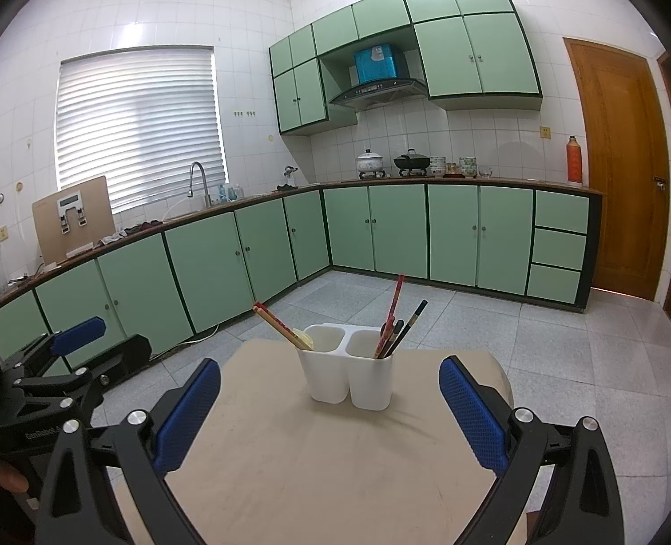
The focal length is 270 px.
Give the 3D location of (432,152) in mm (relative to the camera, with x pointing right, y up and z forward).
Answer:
(840, 1042, 2085)

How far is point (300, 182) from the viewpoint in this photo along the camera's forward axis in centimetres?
281.0

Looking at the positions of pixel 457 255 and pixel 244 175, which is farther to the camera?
pixel 244 175

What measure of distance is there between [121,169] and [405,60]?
2478 mm

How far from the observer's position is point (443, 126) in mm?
1929

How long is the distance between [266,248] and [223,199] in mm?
686

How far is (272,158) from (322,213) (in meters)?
0.801

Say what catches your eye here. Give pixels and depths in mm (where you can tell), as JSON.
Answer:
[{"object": "table", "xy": [329, 458], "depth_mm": 327}, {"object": "glossy wall tiles", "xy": [138, 28]}]

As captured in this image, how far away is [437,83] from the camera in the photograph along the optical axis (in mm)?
1428

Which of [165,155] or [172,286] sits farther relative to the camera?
[165,155]

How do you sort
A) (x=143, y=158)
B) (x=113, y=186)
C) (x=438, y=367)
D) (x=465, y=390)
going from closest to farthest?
(x=465, y=390)
(x=438, y=367)
(x=113, y=186)
(x=143, y=158)

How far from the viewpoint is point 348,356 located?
370 mm

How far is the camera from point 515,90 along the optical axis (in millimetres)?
1121

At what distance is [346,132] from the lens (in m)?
2.543

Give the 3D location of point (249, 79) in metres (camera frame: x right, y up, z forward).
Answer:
(-0.825, 1.904, 2.087)

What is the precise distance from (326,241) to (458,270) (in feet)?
3.898

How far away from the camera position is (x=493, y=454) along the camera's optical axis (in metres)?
0.064

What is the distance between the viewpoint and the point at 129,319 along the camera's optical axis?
1213 millimetres
